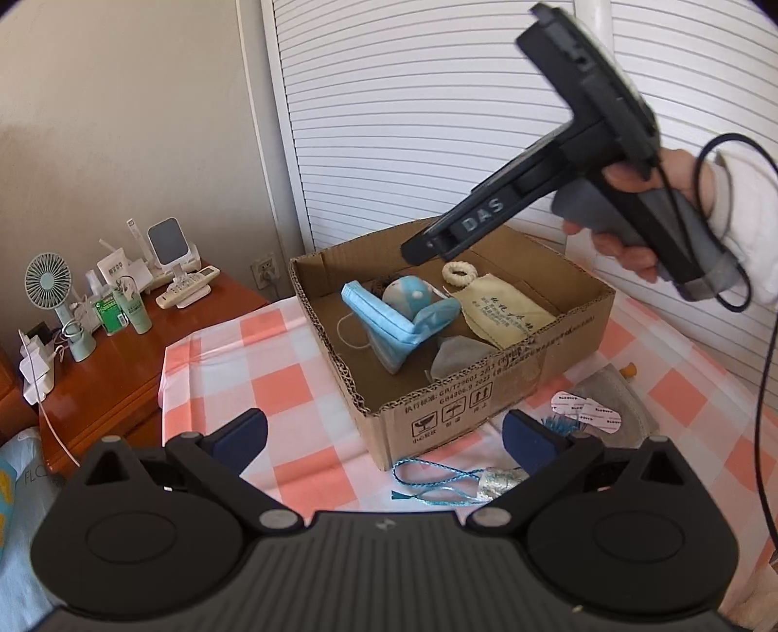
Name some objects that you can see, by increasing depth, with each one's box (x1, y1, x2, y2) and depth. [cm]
1. cardboard box: [290, 220, 615, 470], 22.8 cm
2. gray cloth pouch: [569, 364, 659, 448], 28.2 cm
3. gray cloth pouch: [425, 336, 499, 383], 29.5 cm
4. light blue cloth: [341, 281, 460, 374], 30.6 cm
5. beige cloth pouch: [452, 274, 556, 350], 36.7 cm
6. cream scrunchie: [442, 261, 478, 287], 44.8 cm
7. green plastic bottle: [112, 276, 152, 334], 50.3 cm
8. white remote control: [156, 265, 220, 309], 59.1 cm

